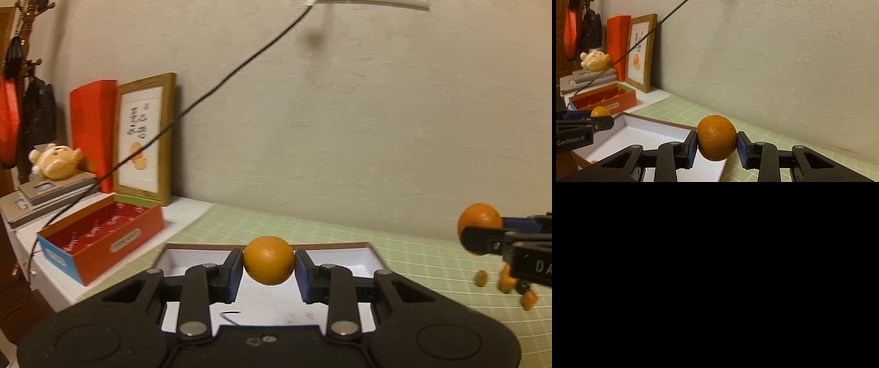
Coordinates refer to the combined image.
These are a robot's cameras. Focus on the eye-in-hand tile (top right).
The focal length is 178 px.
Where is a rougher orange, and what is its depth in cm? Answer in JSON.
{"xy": [717, 137], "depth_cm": 12.7}
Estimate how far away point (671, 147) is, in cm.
9.0
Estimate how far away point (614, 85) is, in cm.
68.4
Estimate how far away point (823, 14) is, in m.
0.342
